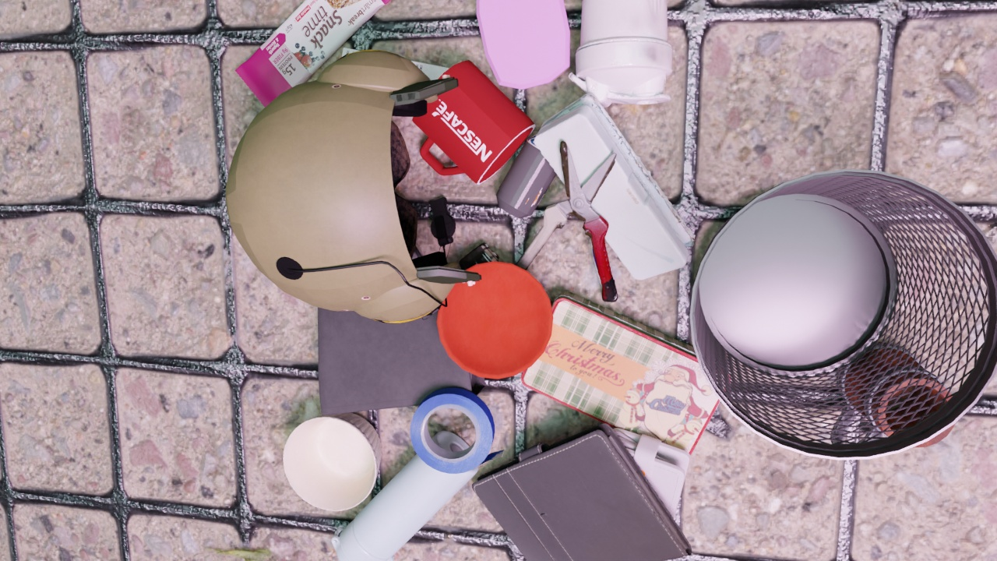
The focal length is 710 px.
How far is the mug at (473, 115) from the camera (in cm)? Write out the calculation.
Edges: (444, 72), (520, 146)
Actual size ≈ 11.3 cm
Apparent size = √((520 - 444)² + (146 - 72)²) = 106 px
Depth = focal length · actual size / apparent size = 710 · 11.3 / 106 = 75.7 cm
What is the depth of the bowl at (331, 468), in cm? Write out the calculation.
Edges: (331, 416), (331, 511)
Actual size ≈ 11.4 cm
Apparent size = 511 - 416 = 95 px
Depth = focal length · actual size / apparent size = 710 · 11.4 / 95 = 85.2 cm
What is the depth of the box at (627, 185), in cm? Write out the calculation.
Edges: (558, 113), (676, 269)
Actual size ≈ 19.9 cm
Apparent size = √((676 - 558)² + (269 - 113)²) = 196 px
Depth = focal length · actual size / apparent size = 710 · 19.9 / 196 = 72.1 cm
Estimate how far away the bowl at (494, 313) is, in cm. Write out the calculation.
Edges: (494, 261), (494, 379)
Actual size ≈ 12.5 cm
Apparent size = 379 - 261 = 118 px
Depth = focal length · actual size / apparent size = 710 · 12.5 / 118 = 75.2 cm
